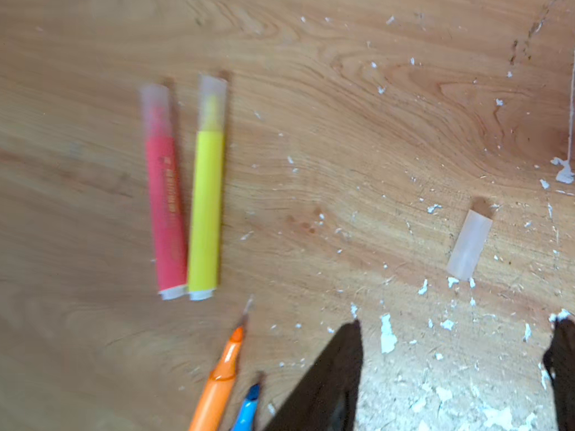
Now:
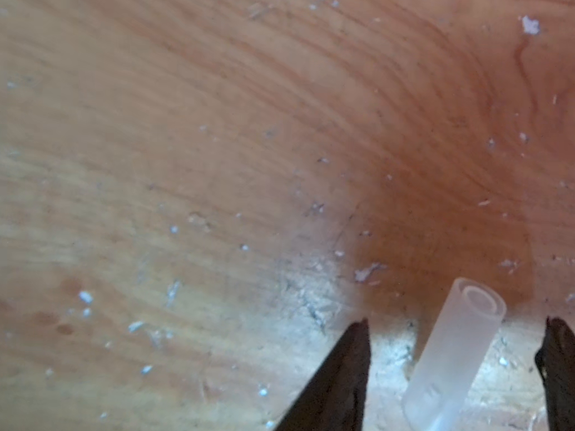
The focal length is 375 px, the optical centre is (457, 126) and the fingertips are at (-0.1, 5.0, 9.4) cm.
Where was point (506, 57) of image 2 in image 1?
[490, 114]
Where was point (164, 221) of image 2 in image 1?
[355, 184]
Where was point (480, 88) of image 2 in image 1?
[479, 127]
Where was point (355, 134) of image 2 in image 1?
[429, 147]
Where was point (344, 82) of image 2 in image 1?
[425, 127]
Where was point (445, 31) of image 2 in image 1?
[465, 106]
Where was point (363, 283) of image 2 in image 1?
[430, 213]
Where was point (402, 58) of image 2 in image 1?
[448, 117]
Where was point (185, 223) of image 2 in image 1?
[362, 185]
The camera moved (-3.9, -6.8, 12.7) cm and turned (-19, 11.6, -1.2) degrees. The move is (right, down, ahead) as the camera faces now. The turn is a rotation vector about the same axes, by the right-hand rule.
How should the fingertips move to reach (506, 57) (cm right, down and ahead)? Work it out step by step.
Match in image 1: (490, 114)
Lens distortion: small
Corrected for the turn = (490, 114) rotated by (19, -11.6, 1.2) degrees = (414, -17)
Shift in x = 414 - 506 = -92 px
Pixels from centre = 414 - 457 = -43 px
Depth = (focal length * move right - pixels from centre * move ahead) / shift = (375 * (-3.9) - (-43) * 12.7) / (-92) = (-1462.5 - (-546.1)) / (-92) = -916.4 / (-92) = 10.0 cm
Right of the camera = (x - centre x) * depth / focal length = (506 - 457) * 10.0 / 375 = 1.3 cm
Down from the camera = (y - centre y) * depth / focal length = (57 - 126) * 10.0 / 375 = -1.8 cm
From the fingertips = (right, down, depth) - fingertips = (1.3, -1.8, 10.0) - (-0.1, 5.0, 9.4) = (1.4, -6.8, 0.6) cm
Would closing now pinch that exact spot? no
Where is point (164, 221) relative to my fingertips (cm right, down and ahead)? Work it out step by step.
Match in image 1: (355, 184)
Lens distortion: small
Corrected for the turn = (355, 184) rotated by (19, -11.6, 1.2) degrees = (266, 54)
Shift in y = 54 - 221 = -167 px
Pixels from centre = 54 - 126 = -72 px
Depth = (focal length * move down - pixels from centre * move ahead) / shift = (375 * (-6.8) - (-72) * 12.7) / (-167) = (-2550 - (-914.4)) / (-167) = -1635.6 / (-167) = 9.8 cm
Right of the camera ≈ -7.7 cm
Down from the camera ≈ 2.3 cm
From the fingertips = (right, down, depth) - fingertips = (-7.7, 2.3, 9.8) - (-0.1, 5.0, 9.4) = (-7.6, -2.7, 0.4) cm
Would closing now pinch that exact spot? no
